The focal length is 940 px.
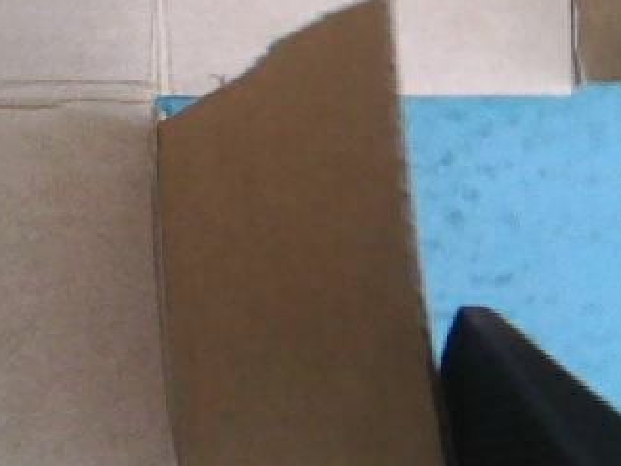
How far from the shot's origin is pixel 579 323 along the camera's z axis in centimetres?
24.6

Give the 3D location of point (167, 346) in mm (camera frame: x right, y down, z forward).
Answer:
(-31, 25, 207)

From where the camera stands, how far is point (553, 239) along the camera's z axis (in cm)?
24.2

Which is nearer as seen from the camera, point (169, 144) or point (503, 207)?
point (169, 144)

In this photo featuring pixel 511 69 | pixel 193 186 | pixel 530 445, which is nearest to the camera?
pixel 530 445

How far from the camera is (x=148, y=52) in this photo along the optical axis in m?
0.198

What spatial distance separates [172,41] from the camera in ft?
0.655

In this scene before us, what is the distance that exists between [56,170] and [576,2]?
0.445 ft

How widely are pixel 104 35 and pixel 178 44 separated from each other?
1.7 cm

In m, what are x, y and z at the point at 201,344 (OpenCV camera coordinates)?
(-0.021, 0.022, 0.187)

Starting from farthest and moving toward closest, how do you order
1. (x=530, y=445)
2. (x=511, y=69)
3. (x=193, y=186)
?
(x=511, y=69)
(x=193, y=186)
(x=530, y=445)

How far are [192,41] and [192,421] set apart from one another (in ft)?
0.263

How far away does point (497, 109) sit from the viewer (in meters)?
0.233

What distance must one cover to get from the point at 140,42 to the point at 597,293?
0.129 meters

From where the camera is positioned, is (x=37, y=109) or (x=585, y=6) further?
(x=585, y=6)

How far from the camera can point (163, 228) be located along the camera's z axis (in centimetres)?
20.3

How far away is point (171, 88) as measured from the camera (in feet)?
0.659

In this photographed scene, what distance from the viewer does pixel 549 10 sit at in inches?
9.29

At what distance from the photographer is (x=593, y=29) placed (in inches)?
9.47

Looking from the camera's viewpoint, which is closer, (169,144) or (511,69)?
(169,144)

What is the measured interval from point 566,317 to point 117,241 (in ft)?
0.372

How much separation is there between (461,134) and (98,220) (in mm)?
89

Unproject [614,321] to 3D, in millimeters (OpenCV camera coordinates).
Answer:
(74, 21, 250)
